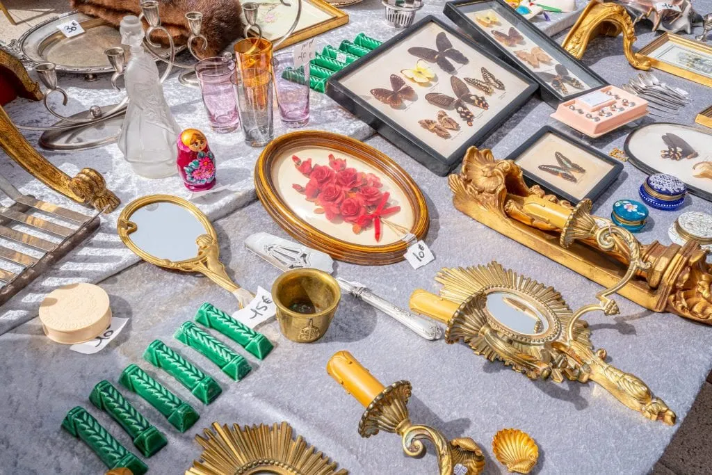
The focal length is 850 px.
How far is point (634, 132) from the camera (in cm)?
149.0
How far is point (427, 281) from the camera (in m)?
1.209
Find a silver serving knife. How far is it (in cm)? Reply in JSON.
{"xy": [326, 264], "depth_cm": 119.0}
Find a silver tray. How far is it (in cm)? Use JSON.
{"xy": [73, 47], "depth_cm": 149.1}
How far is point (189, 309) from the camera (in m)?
1.147
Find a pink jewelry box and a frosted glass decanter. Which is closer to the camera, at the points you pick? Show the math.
Pink jewelry box: pixel (601, 110), depth ≈ 147.3 cm
Frosted glass decanter: pixel (145, 110), depth ≈ 123.9 cm
Comparison: 123.9 < 147.3
Closer to the camera: frosted glass decanter
